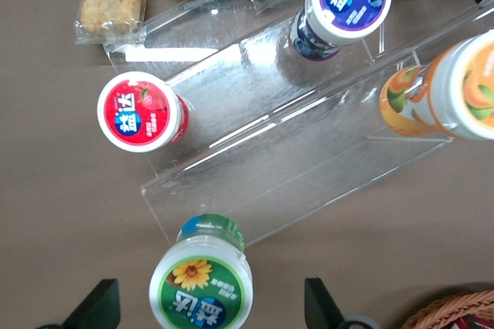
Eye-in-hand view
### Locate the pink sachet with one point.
No pink sachet in view, so I can't say.

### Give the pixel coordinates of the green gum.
200,293

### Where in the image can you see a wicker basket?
440,325

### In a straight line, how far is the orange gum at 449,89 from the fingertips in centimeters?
around 15 cm

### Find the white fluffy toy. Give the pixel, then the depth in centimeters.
I don't see the white fluffy toy anywhere in the frame.

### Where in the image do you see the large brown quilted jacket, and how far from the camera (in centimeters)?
I can't tell, because I don't see any large brown quilted jacket.

